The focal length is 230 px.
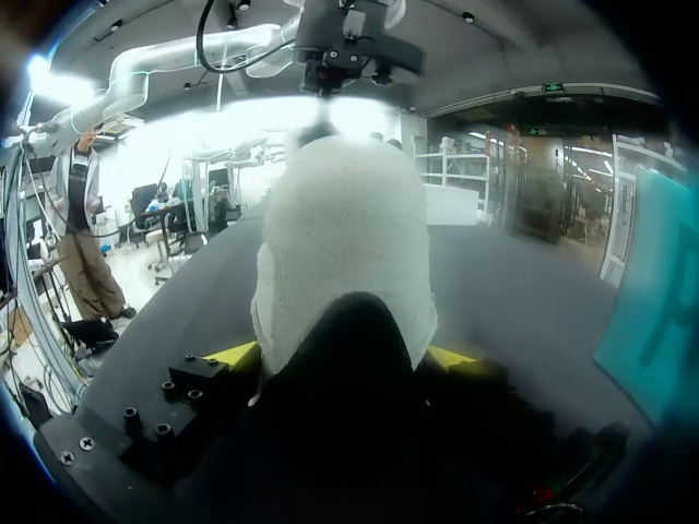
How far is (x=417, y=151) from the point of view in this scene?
4.69 meters

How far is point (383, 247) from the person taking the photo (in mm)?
89

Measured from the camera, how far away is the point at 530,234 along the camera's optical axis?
3.13m

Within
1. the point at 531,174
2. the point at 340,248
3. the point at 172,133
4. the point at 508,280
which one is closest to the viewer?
the point at 340,248

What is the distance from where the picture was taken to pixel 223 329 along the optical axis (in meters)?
0.16

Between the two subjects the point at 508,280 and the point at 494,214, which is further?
the point at 494,214

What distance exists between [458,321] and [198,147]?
2.14m

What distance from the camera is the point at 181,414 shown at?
4.8 centimetres

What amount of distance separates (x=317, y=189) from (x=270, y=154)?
3234 mm

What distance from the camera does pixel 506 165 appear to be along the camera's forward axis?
2.58 metres

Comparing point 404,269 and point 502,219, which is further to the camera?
point 502,219

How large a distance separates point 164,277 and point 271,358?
8.019 ft

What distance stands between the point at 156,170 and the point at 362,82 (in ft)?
14.88

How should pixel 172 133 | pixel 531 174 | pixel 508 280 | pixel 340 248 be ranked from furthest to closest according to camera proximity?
1. pixel 172 133
2. pixel 531 174
3. pixel 508 280
4. pixel 340 248

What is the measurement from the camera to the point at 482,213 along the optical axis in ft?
10.10

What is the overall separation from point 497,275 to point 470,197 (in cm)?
37.9

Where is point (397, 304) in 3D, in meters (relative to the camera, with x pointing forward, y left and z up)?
(0.091, -0.022, -0.016)

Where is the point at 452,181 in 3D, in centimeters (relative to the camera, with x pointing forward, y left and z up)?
(373.8, -204.8, 154.5)

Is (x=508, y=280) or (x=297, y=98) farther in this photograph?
(x=297, y=98)

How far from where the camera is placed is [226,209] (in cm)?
324.7

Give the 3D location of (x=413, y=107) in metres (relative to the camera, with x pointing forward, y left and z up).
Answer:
(4.228, -1.635, 3.626)

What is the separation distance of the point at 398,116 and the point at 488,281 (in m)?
5.39

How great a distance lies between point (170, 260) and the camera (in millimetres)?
1650
